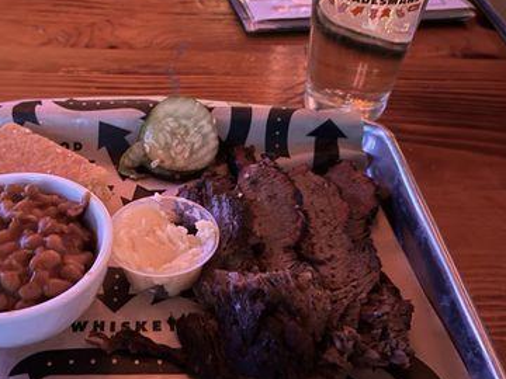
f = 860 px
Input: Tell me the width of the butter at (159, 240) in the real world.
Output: about 5.8cm
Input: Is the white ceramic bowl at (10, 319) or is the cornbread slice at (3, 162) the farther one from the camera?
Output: the cornbread slice
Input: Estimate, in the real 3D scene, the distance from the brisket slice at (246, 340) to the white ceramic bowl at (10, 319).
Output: about 11.7cm
